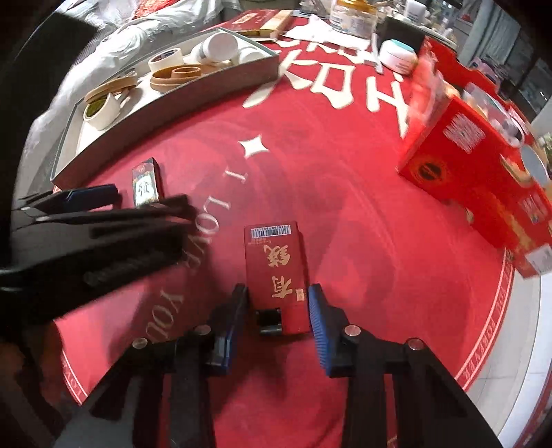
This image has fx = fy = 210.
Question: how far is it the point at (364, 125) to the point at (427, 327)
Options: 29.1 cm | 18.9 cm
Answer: 18.9 cm

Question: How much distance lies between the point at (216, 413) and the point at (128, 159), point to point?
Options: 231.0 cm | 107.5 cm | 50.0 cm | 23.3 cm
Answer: 23.3 cm

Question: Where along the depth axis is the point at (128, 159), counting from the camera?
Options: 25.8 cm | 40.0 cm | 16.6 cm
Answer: 16.6 cm

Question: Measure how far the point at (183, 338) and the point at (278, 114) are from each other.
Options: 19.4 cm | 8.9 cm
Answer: 19.4 cm

